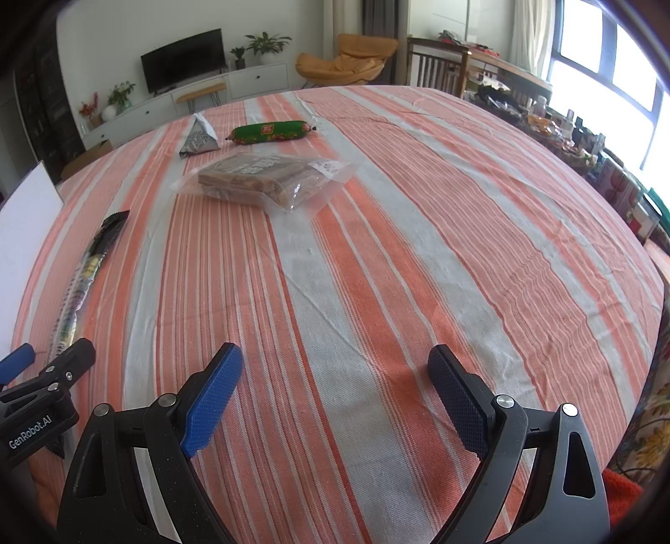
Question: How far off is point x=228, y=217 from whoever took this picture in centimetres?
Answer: 18.6 centimetres

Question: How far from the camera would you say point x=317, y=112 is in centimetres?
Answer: 33.9 centimetres

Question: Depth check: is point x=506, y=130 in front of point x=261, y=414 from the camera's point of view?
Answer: No

